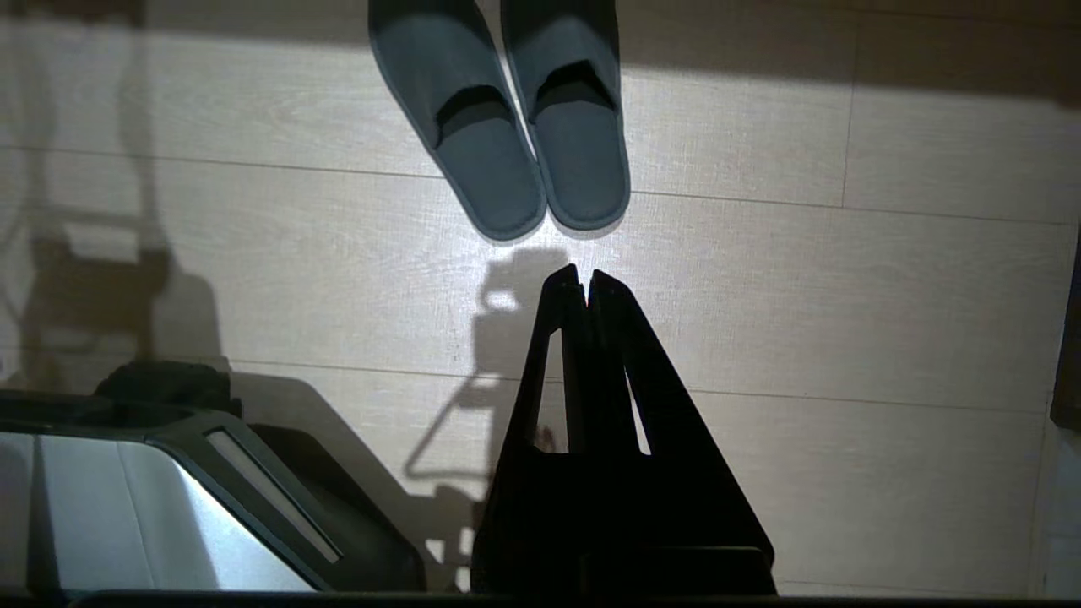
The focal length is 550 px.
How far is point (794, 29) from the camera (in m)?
0.544
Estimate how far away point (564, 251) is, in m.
0.550
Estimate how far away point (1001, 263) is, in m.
0.564
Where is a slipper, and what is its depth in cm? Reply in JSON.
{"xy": [433, 49], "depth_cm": 47.3}
